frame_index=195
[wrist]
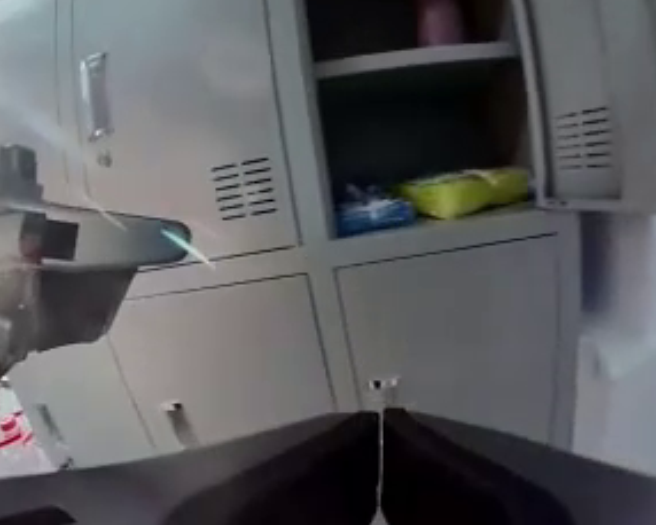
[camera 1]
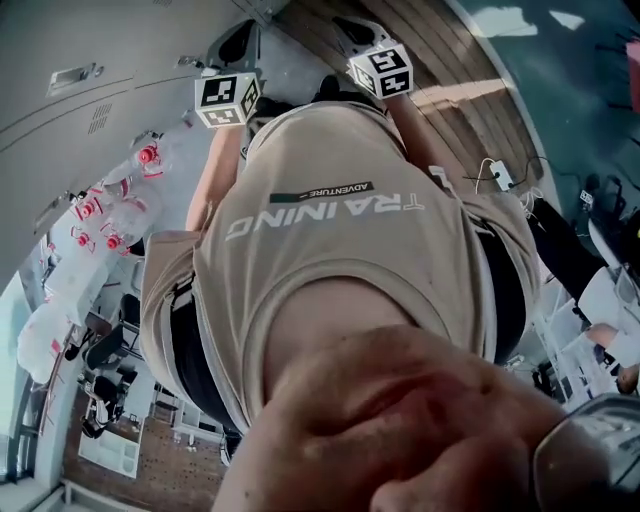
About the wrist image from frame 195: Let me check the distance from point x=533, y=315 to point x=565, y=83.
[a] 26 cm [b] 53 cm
[a]
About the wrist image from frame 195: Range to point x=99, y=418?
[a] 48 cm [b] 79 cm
[a]
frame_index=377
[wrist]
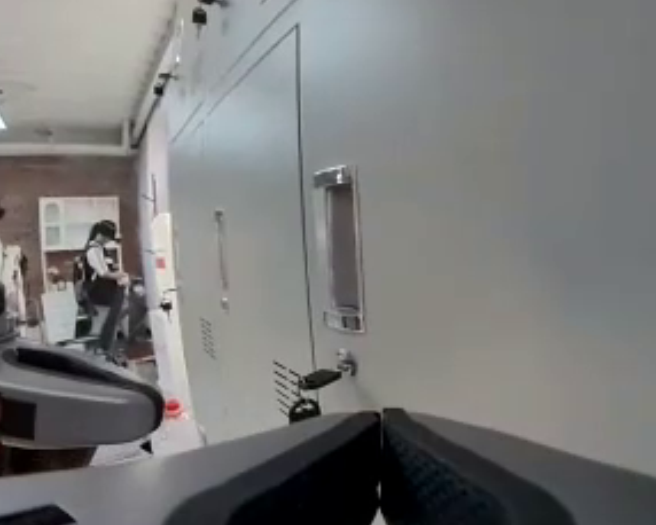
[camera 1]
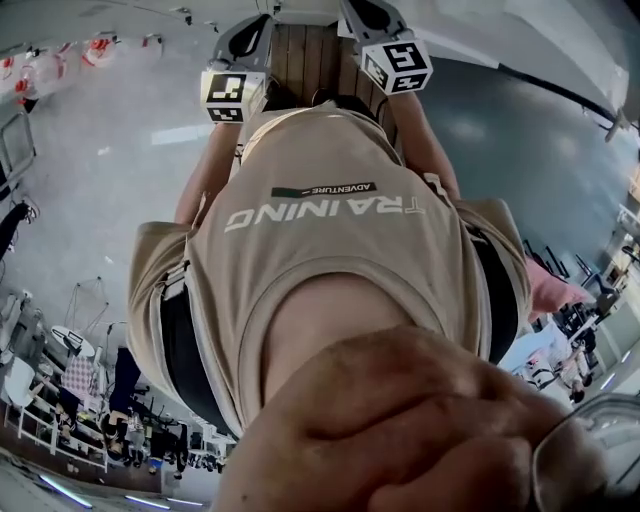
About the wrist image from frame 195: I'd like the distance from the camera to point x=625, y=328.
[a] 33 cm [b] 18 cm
[a]
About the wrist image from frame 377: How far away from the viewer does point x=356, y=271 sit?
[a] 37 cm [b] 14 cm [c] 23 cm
[c]
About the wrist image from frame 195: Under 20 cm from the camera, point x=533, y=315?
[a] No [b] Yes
[a]
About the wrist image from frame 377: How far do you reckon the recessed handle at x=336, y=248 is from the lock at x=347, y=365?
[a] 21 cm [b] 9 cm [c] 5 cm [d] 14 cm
[b]
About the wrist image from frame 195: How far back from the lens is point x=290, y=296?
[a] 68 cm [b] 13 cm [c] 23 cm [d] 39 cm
[d]
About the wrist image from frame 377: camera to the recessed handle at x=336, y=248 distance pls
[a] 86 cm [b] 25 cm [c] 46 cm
[b]
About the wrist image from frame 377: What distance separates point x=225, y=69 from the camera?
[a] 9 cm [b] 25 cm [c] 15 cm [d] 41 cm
[d]
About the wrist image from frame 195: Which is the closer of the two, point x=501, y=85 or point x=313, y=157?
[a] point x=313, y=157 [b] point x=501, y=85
[a]
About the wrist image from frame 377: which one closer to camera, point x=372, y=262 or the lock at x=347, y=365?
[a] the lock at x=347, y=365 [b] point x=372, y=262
[b]
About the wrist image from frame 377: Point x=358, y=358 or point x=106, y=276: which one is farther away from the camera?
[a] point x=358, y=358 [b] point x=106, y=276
[b]
